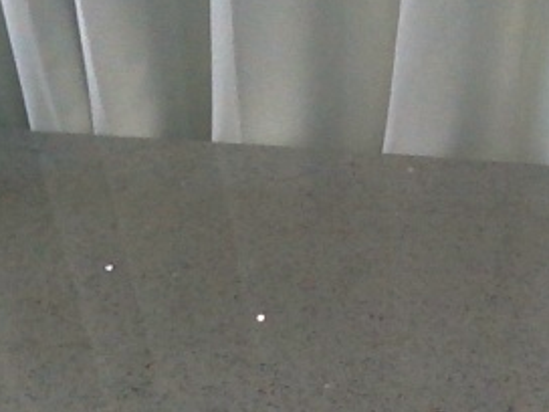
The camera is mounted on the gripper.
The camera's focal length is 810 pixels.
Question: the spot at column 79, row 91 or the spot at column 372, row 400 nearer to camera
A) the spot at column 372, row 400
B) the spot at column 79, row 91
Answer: A

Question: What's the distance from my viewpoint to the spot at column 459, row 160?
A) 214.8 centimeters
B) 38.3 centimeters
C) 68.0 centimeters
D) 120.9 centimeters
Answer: C

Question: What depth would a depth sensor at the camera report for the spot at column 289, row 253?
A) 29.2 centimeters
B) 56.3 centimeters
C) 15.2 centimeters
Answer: B

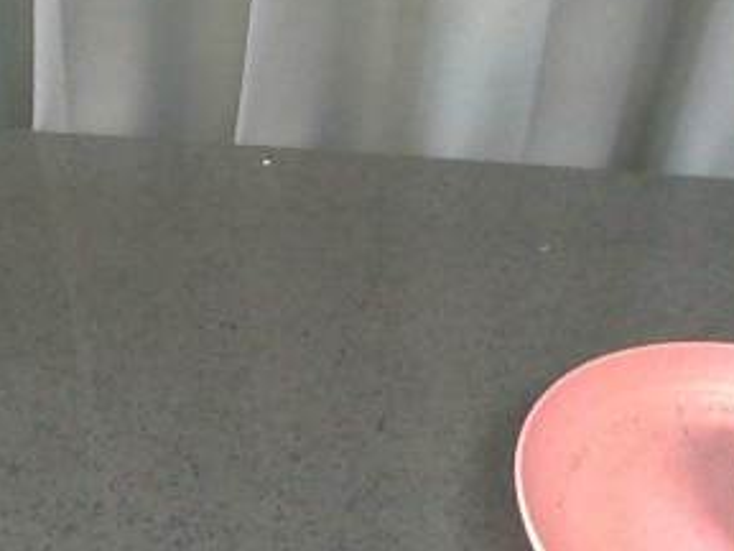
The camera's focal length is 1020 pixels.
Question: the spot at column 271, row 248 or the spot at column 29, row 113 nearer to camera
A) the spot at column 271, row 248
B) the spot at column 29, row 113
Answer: A

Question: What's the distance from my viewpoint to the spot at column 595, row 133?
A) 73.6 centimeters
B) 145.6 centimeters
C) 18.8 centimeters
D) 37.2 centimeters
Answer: A

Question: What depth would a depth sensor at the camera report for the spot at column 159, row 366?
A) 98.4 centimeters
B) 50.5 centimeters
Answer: B

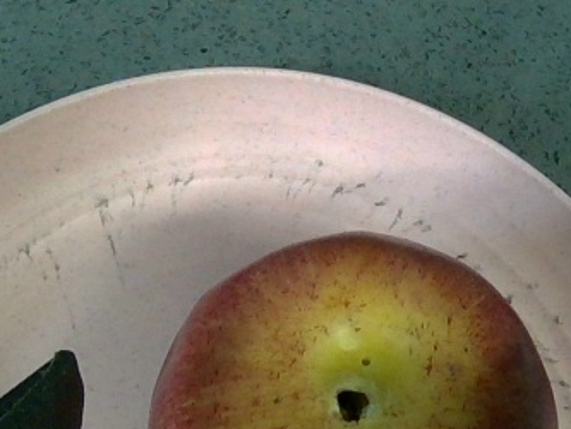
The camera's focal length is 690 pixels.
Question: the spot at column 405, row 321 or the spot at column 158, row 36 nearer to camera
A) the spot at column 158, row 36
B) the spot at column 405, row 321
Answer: B

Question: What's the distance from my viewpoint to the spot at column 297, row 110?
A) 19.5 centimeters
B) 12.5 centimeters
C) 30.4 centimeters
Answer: A

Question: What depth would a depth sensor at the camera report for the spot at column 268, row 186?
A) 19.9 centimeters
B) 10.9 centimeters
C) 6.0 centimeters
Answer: A

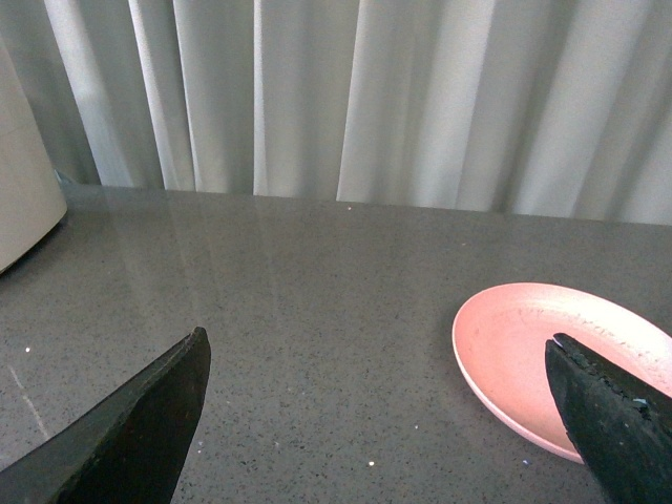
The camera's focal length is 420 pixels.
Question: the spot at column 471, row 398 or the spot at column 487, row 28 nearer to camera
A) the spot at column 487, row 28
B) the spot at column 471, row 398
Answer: B

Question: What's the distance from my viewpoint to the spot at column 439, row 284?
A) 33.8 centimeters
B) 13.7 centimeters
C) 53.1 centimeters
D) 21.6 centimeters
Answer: C

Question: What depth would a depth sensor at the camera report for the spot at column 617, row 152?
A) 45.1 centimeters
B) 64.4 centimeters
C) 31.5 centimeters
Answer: B

